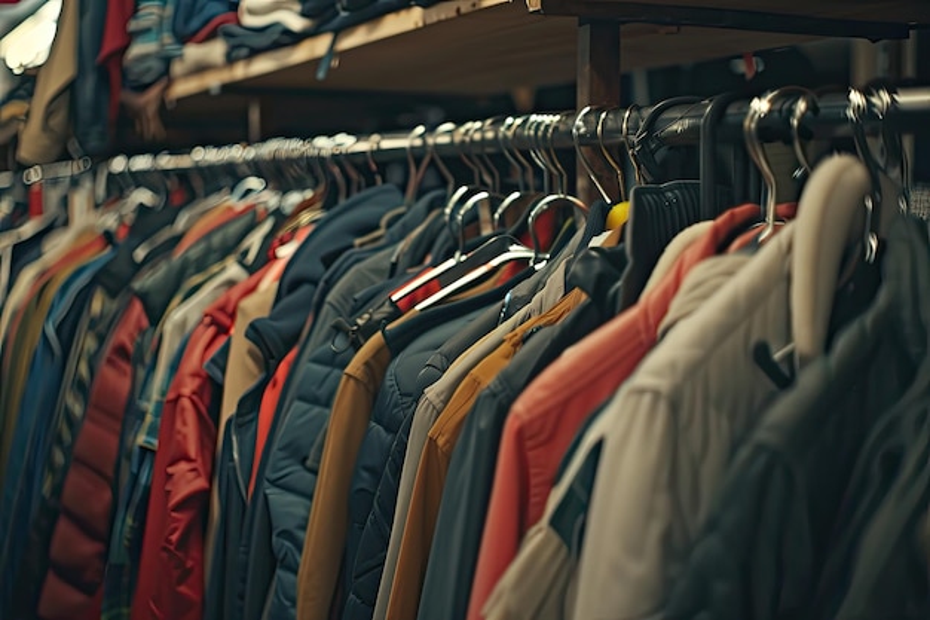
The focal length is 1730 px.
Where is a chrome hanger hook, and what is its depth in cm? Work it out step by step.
Location: (583, 156)
Edge pixels: (578, 112), (605, 201)
Size in pixels = sqrt((605 - 578)^2 + (201 - 112)^2) = 93 px
True size ≈ 10.9 cm
Distance from the camera = focal length * true size / size in pixels = 1730 * 10.9 / 93 = 202.8 cm
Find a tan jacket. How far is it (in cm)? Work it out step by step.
Location: (236, 387)
Edge pixels: (207, 574), (260, 289)
Size in pixels = sqrt((260 - 207)^2 + (574 - 289)^2) = 290 px
True size ≈ 40.2 cm
Distance from the camera = focal length * true size / size in pixels = 1730 * 40.2 / 290 = 239.8 cm
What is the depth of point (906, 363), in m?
1.564
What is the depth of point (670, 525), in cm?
150.8
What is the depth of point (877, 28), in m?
2.201
